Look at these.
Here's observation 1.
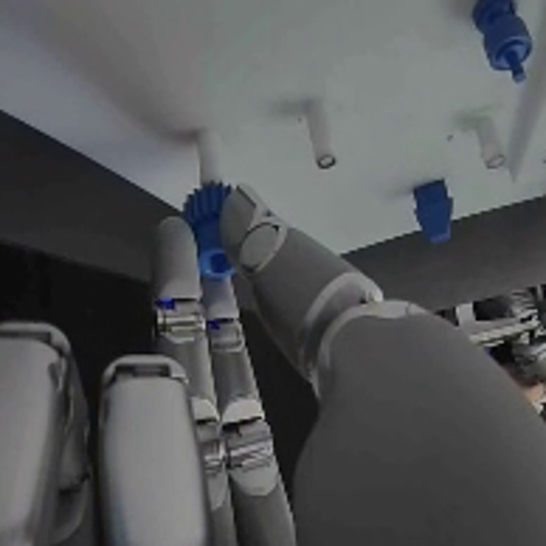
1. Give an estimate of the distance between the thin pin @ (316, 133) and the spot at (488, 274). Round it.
38 centimeters
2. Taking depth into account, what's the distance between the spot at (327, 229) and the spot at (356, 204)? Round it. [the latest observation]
3 centimeters
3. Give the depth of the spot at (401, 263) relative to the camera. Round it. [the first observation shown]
35 centimeters
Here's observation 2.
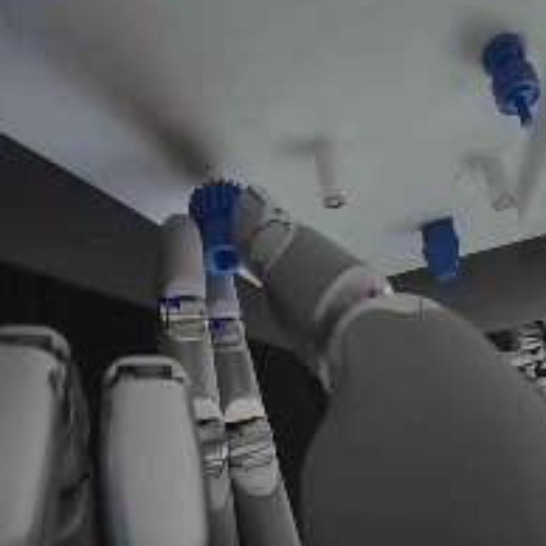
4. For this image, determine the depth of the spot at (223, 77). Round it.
11 centimeters
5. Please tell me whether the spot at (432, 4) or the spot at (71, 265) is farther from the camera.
the spot at (71, 265)
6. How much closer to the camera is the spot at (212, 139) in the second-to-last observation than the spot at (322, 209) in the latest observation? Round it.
4 centimeters
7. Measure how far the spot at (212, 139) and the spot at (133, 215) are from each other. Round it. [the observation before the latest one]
8 centimeters
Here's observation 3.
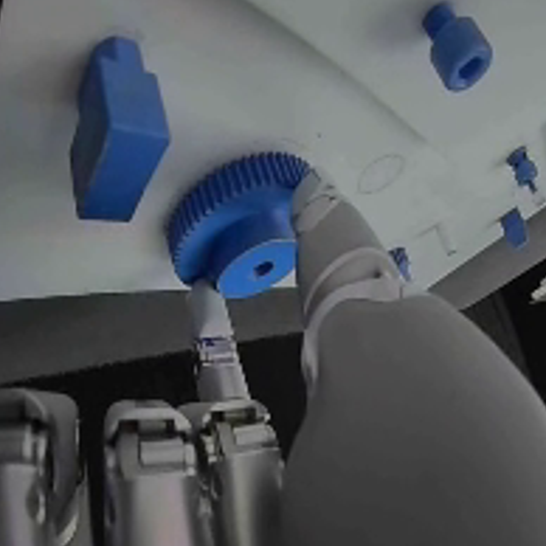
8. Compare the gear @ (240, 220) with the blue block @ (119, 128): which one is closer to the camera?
the blue block
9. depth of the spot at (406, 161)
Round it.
16 centimeters
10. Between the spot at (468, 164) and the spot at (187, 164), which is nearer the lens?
the spot at (187, 164)
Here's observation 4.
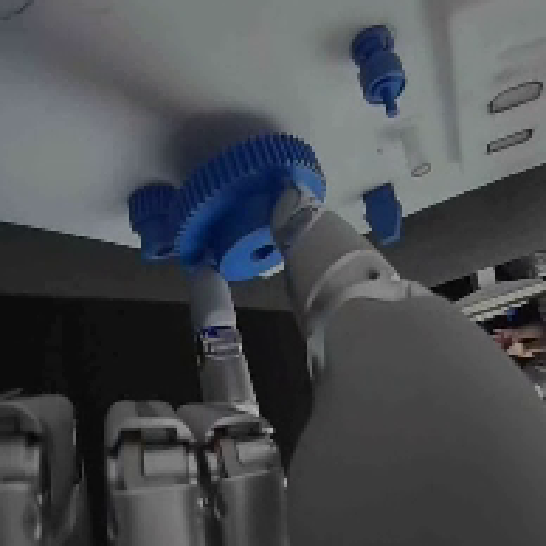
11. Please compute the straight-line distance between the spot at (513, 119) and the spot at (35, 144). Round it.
19 centimeters
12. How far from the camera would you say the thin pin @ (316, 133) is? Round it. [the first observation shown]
13 centimeters
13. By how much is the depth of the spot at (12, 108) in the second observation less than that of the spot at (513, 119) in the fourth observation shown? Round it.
5 centimeters
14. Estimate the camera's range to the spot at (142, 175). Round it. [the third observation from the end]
14 centimeters
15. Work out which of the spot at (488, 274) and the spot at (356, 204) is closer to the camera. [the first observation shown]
the spot at (356, 204)
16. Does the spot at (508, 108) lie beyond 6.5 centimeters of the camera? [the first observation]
yes
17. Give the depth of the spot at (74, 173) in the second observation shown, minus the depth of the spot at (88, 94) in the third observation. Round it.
6 centimeters
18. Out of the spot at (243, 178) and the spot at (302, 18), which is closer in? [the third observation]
the spot at (302, 18)
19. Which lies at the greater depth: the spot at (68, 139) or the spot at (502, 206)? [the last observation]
the spot at (502, 206)
